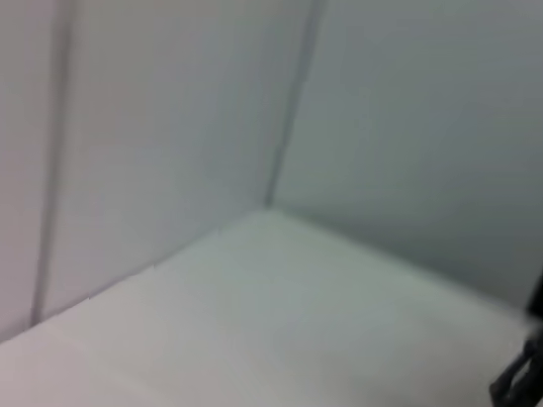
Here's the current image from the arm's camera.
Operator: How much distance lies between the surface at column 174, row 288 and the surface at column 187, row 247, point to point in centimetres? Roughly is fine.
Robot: 8cm
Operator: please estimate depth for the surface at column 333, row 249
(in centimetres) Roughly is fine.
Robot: 70cm
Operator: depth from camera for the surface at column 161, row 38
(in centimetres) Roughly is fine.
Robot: 46cm
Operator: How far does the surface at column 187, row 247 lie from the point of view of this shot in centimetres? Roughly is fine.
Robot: 62cm
